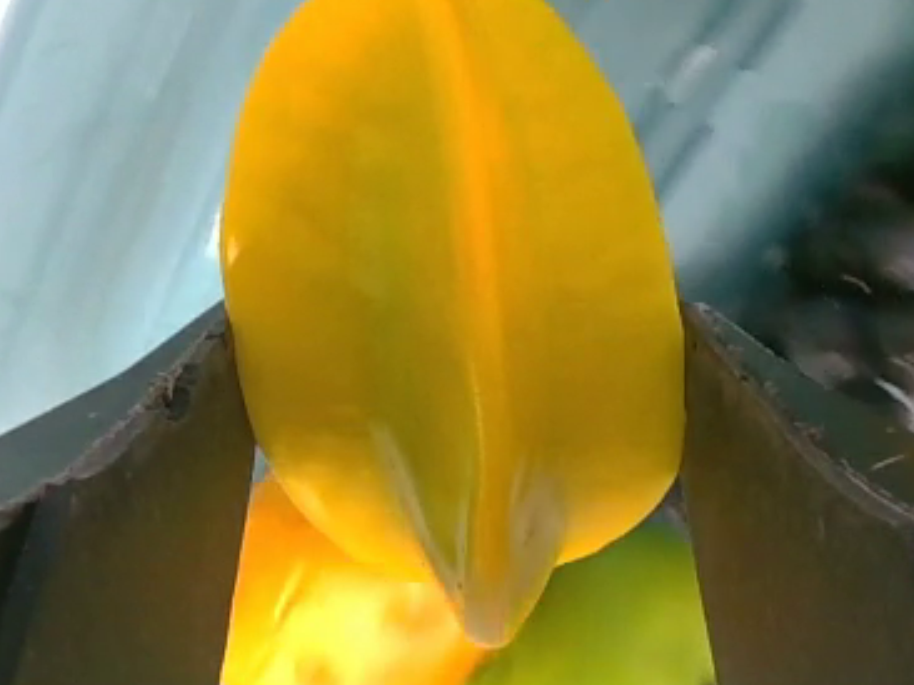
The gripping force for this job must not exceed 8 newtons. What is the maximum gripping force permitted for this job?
The maximum permitted gripping force is 8 newtons.
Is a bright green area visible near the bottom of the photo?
Yes, a bright green area is visible near the bottom of the photo.
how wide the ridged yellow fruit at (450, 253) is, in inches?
Around 3.0 inches.
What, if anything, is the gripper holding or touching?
A glossy, ridged yellow fruit-like object
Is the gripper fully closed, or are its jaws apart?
Jaws apart, not fully closed
